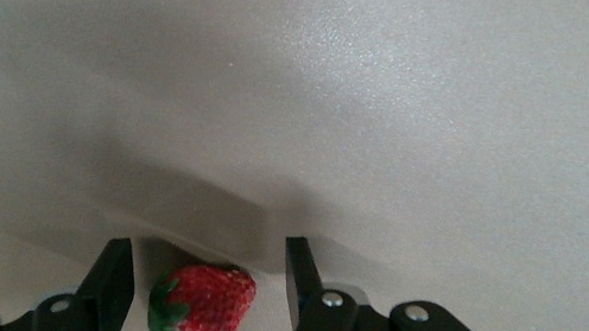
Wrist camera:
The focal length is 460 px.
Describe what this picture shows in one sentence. A red strawberry with green leaves sits between the two black fingers of a gripper, against a plain pale surface.
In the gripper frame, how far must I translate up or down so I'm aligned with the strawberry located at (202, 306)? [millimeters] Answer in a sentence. You need 5 millimetres down.
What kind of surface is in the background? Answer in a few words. A plain, pale grey-white surface
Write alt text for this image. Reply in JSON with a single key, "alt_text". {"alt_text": "A strawberry between two black gripper fingers on a plain pale surface"}
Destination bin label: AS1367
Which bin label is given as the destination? AS1367
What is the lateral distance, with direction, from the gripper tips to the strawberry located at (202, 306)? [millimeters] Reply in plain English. Roughly 2 millimetres to the left for the strawberry located at (202, 306).
